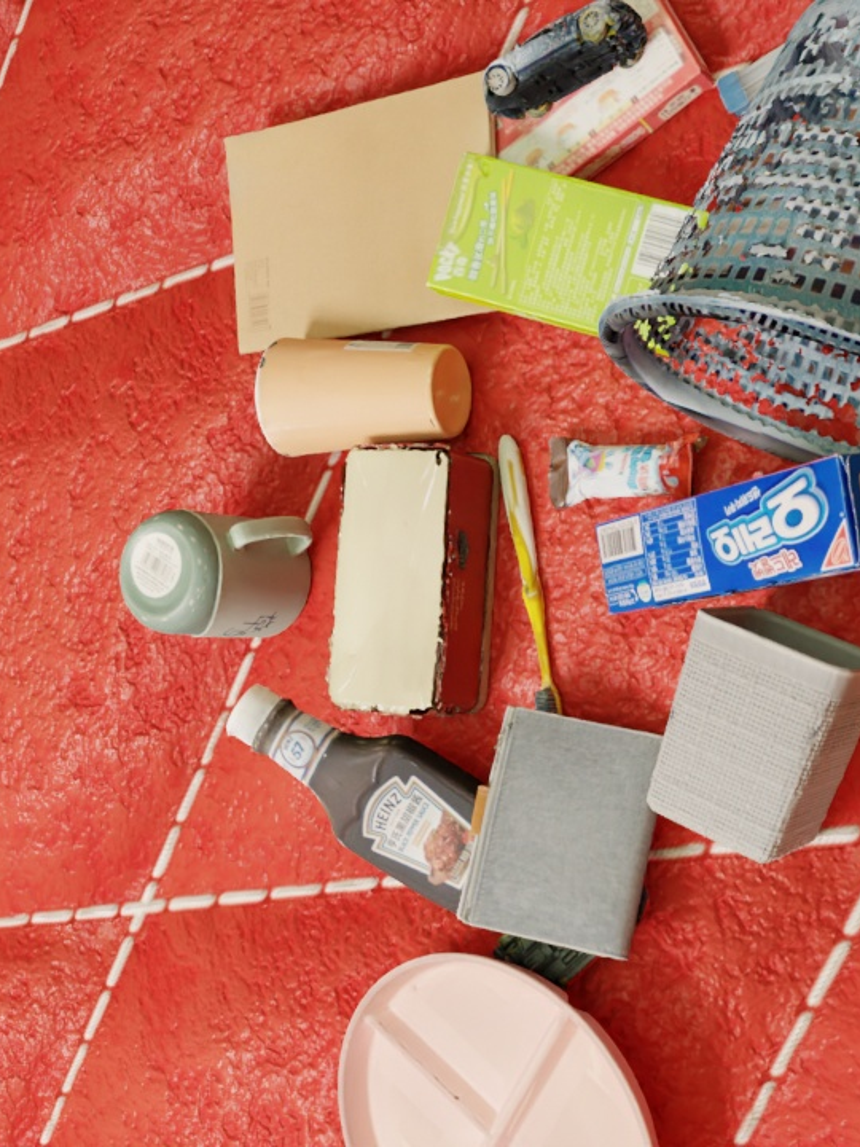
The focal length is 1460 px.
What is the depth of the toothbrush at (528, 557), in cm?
90.3
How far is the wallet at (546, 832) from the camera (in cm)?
84.8
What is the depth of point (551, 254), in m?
0.860
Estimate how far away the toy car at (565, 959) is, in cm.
86.9
